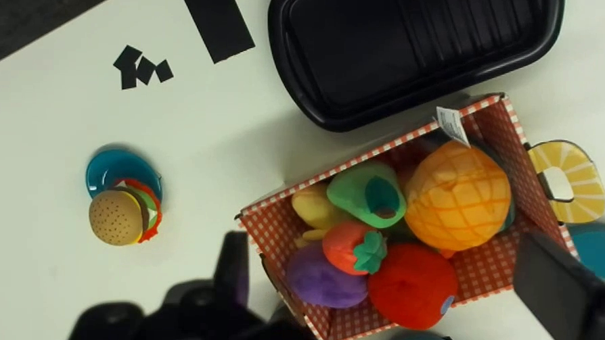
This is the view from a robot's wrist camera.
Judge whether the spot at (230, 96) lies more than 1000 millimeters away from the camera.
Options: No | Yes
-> No
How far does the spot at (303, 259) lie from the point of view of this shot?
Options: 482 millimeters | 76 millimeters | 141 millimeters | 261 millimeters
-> 482 millimeters
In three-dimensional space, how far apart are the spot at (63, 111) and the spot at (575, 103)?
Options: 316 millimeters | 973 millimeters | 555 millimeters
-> 555 millimeters
